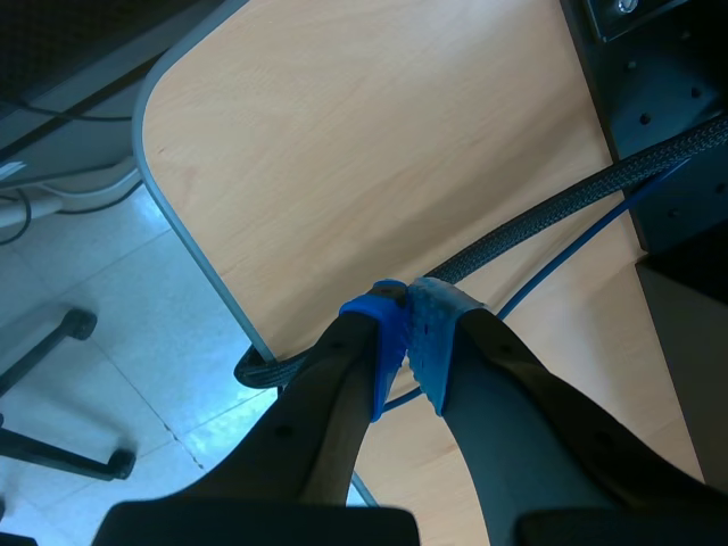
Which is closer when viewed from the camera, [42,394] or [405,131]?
[405,131]

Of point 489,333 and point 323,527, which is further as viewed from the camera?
point 489,333

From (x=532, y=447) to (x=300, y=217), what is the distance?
0.210m

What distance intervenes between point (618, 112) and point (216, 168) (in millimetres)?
227

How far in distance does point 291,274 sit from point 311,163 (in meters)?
0.067

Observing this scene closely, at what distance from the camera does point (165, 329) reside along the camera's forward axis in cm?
104.5

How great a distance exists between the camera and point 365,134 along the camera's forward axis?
250mm

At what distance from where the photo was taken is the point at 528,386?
0.079m

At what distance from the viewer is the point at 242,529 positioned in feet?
0.148

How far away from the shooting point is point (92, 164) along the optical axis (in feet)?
2.534

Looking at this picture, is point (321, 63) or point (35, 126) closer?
point (321, 63)

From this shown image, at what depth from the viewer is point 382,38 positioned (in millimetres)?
235

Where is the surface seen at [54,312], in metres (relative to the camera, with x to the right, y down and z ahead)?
(-0.721, 0.070, 1.017)

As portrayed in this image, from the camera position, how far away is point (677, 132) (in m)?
0.252

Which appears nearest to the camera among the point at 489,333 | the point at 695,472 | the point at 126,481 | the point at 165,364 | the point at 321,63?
the point at 489,333

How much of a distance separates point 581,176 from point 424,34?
0.402 feet

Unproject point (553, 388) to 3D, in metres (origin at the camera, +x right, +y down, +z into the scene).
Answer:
(0.033, 0.019, 0.078)

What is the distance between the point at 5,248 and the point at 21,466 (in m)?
0.595

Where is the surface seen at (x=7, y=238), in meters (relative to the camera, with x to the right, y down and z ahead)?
(-0.764, -0.092, 0.937)

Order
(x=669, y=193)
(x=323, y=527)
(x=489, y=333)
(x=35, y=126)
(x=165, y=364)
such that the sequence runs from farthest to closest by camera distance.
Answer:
(x=165, y=364)
(x=35, y=126)
(x=669, y=193)
(x=489, y=333)
(x=323, y=527)

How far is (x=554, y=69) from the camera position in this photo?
0.245m

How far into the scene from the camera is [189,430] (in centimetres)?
114.2

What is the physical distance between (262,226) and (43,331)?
104.5 cm
